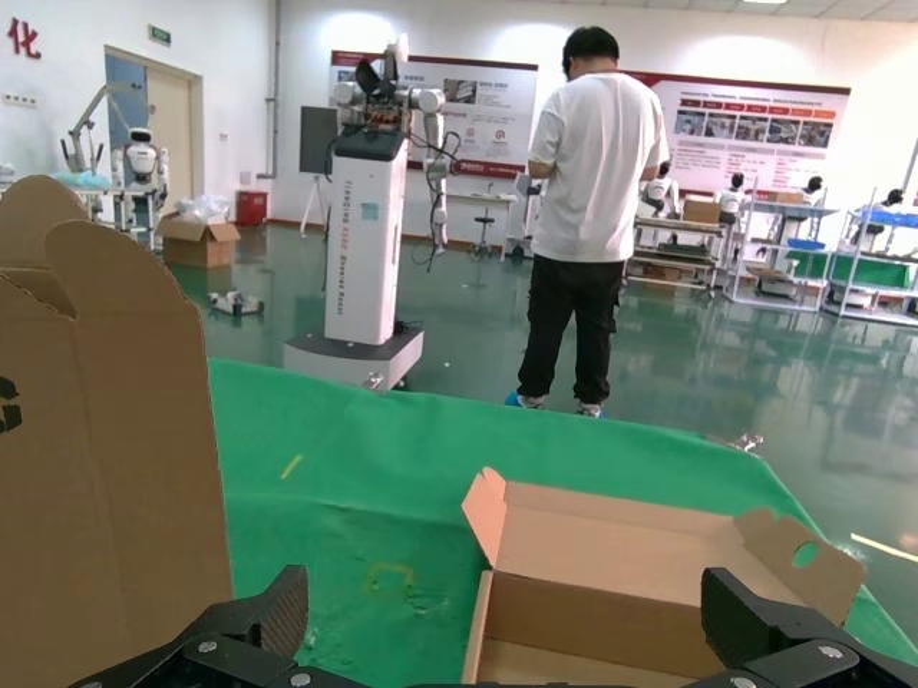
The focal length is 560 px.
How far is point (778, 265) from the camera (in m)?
5.43
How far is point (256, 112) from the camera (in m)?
6.99
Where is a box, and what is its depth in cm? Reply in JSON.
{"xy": [646, 575], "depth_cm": 47.6}
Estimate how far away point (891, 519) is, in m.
2.15
